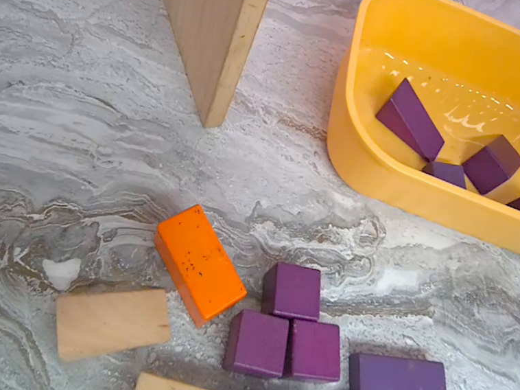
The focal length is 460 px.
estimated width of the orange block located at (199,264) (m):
0.034
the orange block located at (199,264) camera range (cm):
27.0
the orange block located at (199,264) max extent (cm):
5.9
